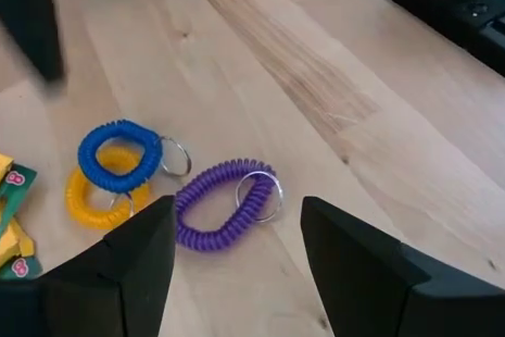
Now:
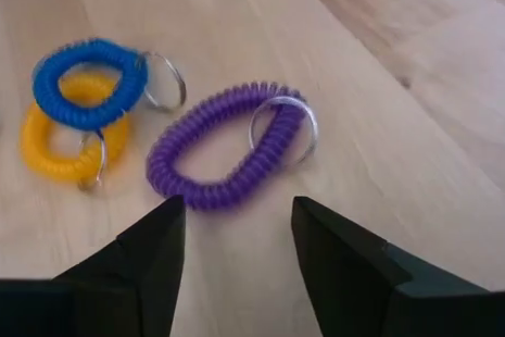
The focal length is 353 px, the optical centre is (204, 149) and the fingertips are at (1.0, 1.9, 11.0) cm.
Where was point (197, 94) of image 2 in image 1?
[198, 166]
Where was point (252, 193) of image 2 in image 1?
[238, 239]
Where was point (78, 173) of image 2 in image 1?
[111, 223]
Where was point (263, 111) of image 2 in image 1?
[245, 181]
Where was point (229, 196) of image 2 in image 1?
[222, 241]
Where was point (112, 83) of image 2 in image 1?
[138, 155]
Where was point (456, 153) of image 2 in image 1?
[378, 212]
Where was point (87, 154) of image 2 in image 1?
[118, 210]
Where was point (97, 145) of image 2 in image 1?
[126, 203]
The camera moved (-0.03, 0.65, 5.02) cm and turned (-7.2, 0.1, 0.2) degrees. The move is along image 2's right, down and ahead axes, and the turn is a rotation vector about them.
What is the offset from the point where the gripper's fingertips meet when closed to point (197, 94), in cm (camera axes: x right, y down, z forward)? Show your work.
Match in image 1: (198, 166)
Lens distortion: small
Without the rotation = (198, 166) rotated by (7.2, -0.1, -0.2) degrees = (197, 122)
Shift in y = 122 - 94 = 28 px
Pixels from centre = 122 - 149 = -27 px
Depth = (focal length · move down - pixels from centre · move ahead) / shift = (353 · 0.65 - (-27) · 5.02) / 28 = (229.45 - (-135.54)) / 28 = 364.99 / 28 = 13.0 cm
Right of the camera = (x - centre x) · depth / focal length = (197 - 204) · 13.0 / 353 = -0.3 cm
Down from the camera = (y - centre y) · depth / focal length = (94 - 149) · 13.0 / 353 = -2.0 cm
Offset = (right, down, depth) - fingertips = (-0.3, -2.0, 13.0) - (1.0, 1.9, 11.0) = (-1.3, -3.9, 2.0) cm
Is that point where the fingertips would close? no
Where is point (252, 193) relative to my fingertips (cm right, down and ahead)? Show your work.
Match in image 1: (238, 239)
Lens distortion: small
Without the rotation = (238, 239) rotated by (7.2, -0.1, -0.2) degrees = (237, 193)
Shift in x = 237 - 252 = -15 px
Pixels from centre = 237 - 204 = 33 px
Depth = (focal length · move right - pixels from centre · move ahead) / shift = (353 · (-0.03) - 33 · 5.02) / (-15) = (-10.59 - 165.66) / (-15) = -176.25 / (-15) = 11.8 cm
Right of the camera = (x - centre x) · depth / focal length = (252 - 204) · 11.8 / 353 = 1.6 cm
Down from the camera = (y - centre y) · depth / focal length = (193 - 149) · 11.8 / 353 = 1.5 cm
Offset = (right, down, depth) - fingertips = (1.6, 1.5, 11.8) - (1.0, 1.9, 11.0) = (0.6, -0.4, 0.8) cm
Is that point where the fingertips would close? maybe
